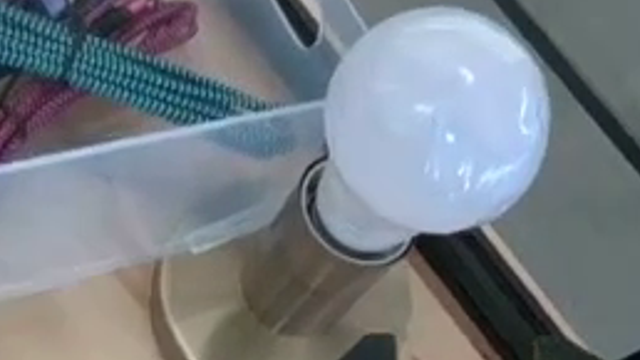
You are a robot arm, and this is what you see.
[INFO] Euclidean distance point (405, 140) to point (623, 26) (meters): 2.142
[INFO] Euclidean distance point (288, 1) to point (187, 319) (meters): 0.118
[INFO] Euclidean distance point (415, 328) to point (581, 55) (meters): 1.814
